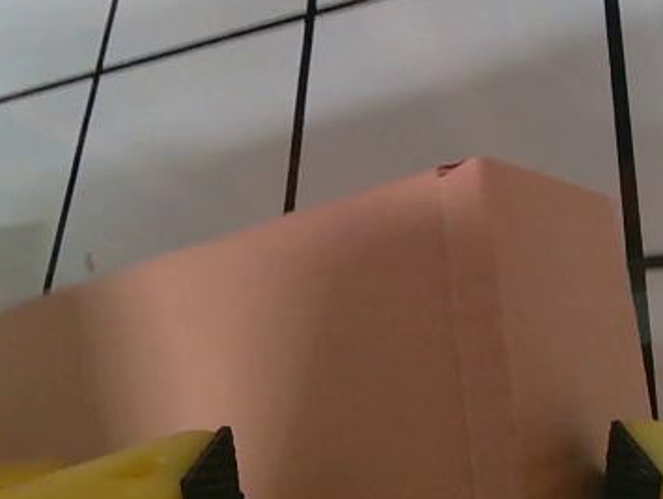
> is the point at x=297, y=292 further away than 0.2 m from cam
no
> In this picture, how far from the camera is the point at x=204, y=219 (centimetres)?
24.4 cm
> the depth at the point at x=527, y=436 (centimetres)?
10.0 cm
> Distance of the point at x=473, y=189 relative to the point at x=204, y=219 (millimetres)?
150 mm
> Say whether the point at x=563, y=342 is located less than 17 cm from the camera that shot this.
yes
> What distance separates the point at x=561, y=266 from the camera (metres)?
0.113 m
